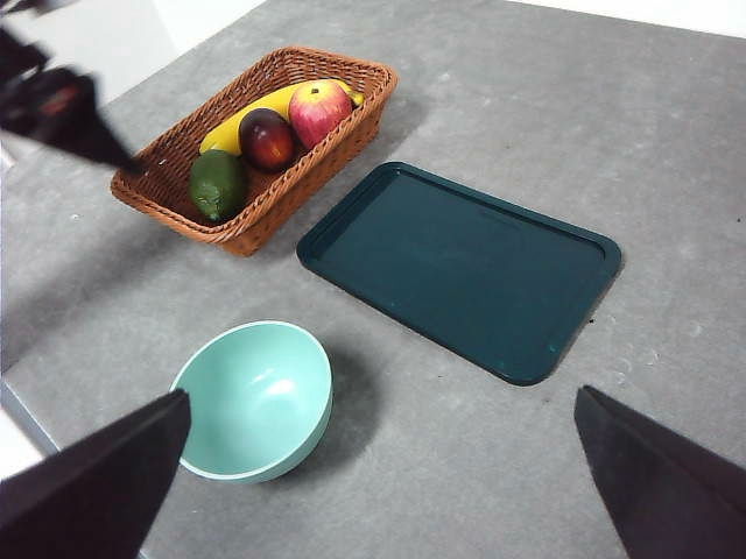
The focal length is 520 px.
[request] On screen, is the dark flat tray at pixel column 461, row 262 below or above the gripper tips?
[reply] Above
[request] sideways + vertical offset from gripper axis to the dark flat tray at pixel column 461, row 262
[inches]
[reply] Right by 2.8 in, down by 3.4 in
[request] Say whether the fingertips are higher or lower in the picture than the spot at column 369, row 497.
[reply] Higher
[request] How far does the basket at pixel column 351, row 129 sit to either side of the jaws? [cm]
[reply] Left by 3.1 cm
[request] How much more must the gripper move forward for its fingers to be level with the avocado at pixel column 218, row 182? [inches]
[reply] 15.9 in
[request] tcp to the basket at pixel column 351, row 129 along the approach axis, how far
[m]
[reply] 0.447 m
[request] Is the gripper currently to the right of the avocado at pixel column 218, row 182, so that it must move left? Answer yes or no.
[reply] Yes
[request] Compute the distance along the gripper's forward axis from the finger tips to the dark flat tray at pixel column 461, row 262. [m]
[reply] 0.342 m
